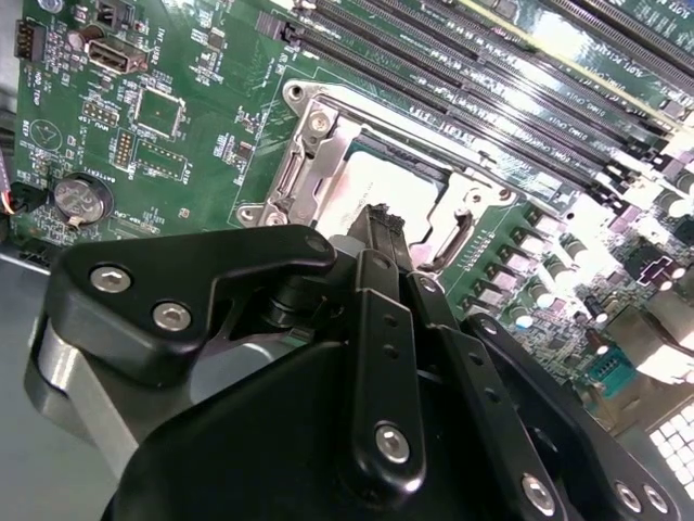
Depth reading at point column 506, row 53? approximately 14.9 centimeters
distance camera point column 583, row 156 approximately 16.7 centimeters
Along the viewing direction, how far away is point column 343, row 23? approximately 14.4 centimeters
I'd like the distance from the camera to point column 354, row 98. approximately 15.8 centimeters
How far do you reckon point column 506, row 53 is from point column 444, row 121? approximately 3.0 centimeters
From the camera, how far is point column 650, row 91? approximately 15.6 centimeters
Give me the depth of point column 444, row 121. approximately 16.2 centimeters
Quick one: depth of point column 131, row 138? approximately 17.0 centimeters
